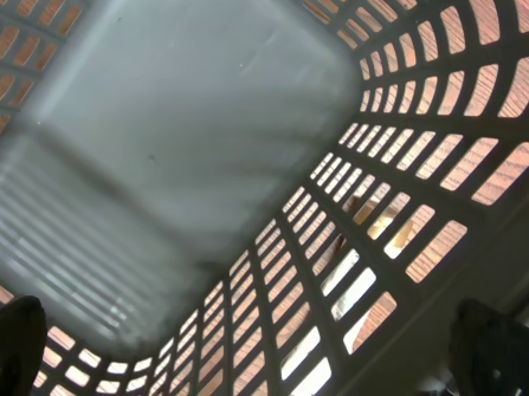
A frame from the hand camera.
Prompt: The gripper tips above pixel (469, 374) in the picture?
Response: yes

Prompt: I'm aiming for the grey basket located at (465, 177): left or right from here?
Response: right

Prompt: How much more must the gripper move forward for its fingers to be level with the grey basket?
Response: about 6.9 centimeters

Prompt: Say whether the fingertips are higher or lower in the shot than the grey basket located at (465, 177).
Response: lower

